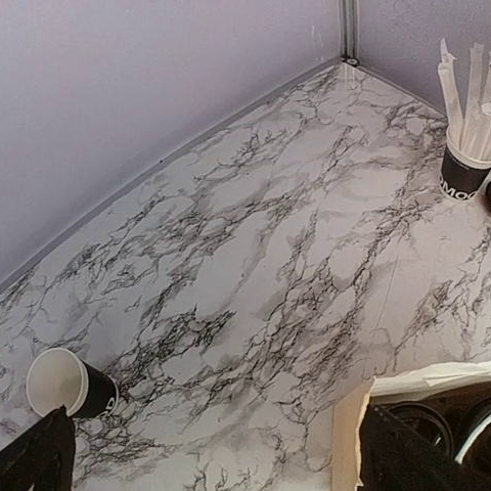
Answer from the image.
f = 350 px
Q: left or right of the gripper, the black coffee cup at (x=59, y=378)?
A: Pretty sure it's left.
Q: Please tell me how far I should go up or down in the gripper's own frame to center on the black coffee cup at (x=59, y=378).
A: It's 20.1 cm down.
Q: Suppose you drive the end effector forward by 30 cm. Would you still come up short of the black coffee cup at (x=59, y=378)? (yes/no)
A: no
